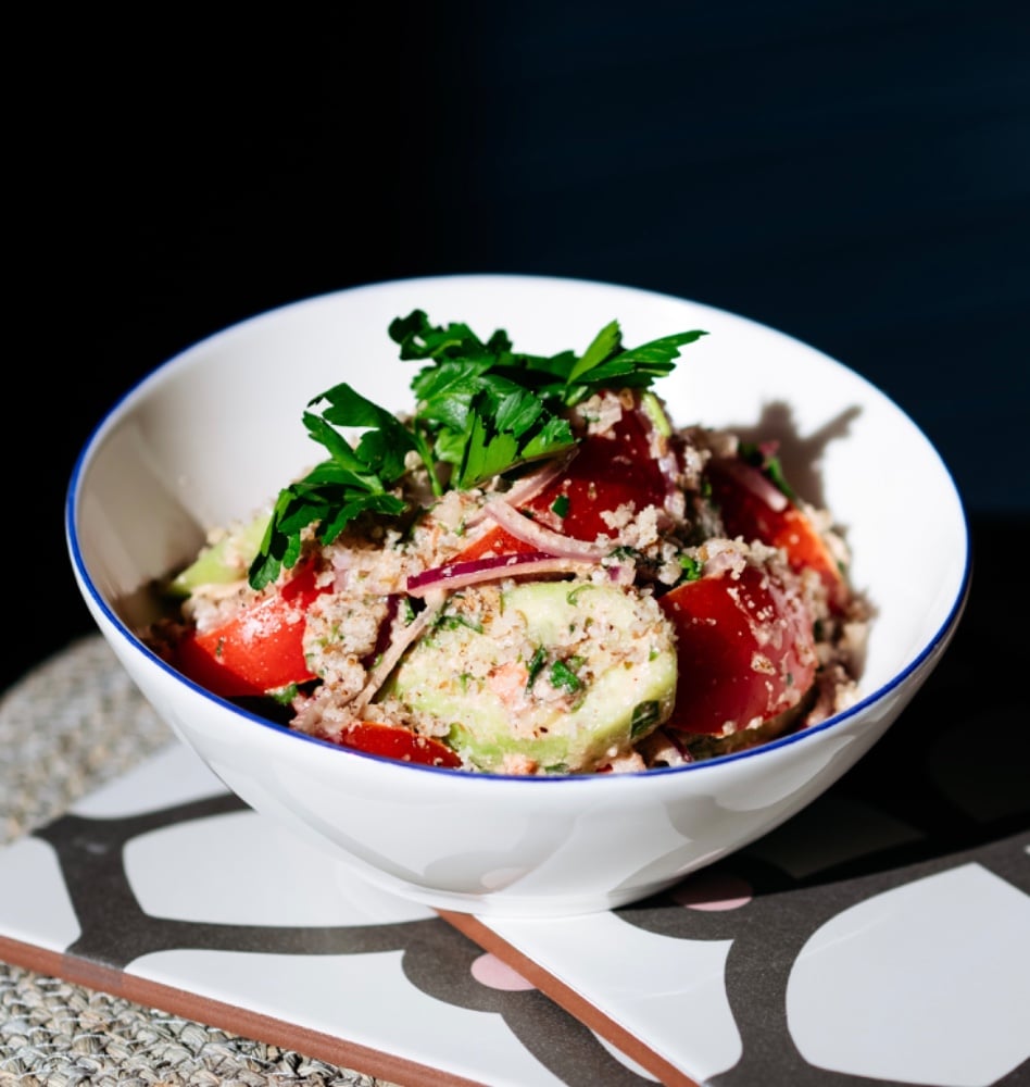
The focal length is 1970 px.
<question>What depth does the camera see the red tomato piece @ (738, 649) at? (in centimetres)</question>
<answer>34.1</answer>
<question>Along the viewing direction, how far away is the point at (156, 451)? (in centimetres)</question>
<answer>40.2</answer>
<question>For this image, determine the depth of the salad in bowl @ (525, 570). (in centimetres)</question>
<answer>33.5</answer>
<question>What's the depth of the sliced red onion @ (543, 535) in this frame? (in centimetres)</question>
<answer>33.8</answer>
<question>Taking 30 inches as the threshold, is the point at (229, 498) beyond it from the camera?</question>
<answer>no</answer>
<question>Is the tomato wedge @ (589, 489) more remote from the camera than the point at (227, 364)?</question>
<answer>no</answer>
